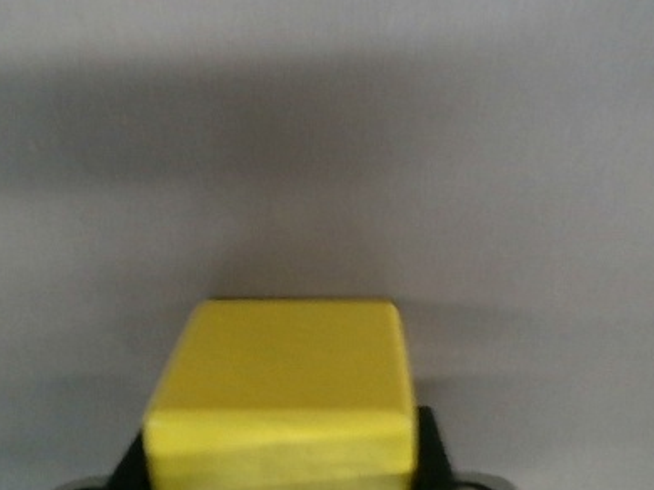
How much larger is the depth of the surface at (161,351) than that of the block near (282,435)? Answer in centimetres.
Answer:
about 5.3cm
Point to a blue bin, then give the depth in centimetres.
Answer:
not found
